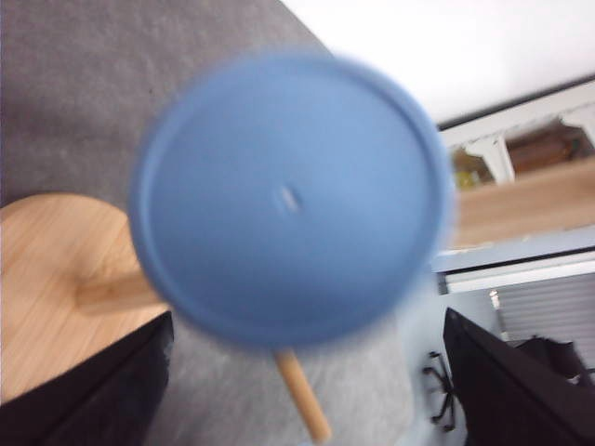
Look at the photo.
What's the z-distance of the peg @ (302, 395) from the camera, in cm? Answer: 21.0 centimetres
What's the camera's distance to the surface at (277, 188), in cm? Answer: 11.9 centimetres
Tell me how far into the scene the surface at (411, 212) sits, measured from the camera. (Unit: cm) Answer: 12.4 centimetres
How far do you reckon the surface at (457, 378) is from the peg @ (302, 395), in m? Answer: 0.114 metres
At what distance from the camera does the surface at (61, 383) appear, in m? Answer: 0.085 metres
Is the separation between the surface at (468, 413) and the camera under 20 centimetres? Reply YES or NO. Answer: YES
